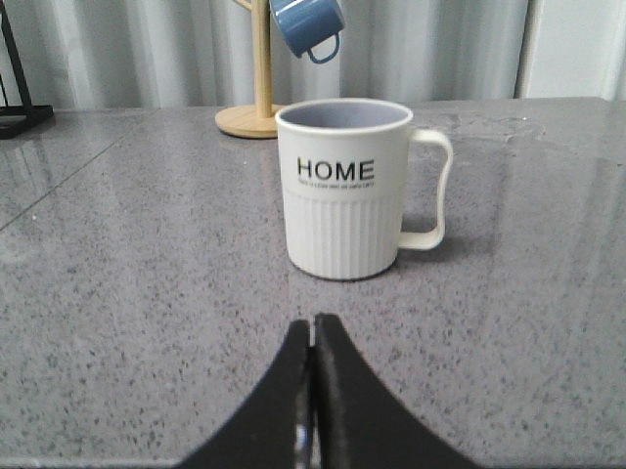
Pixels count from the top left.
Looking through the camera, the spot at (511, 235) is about 353 millimetres away.
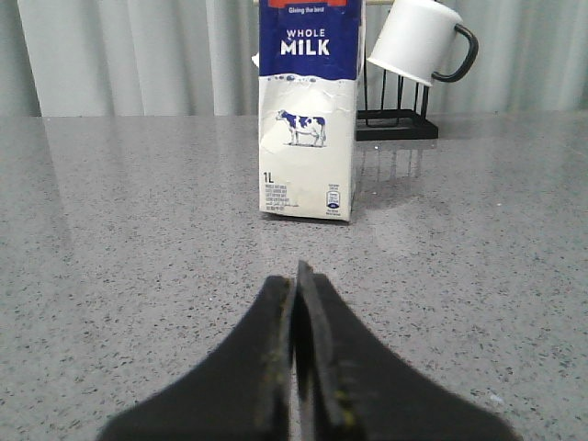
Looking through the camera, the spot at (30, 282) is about 292 millimetres away.
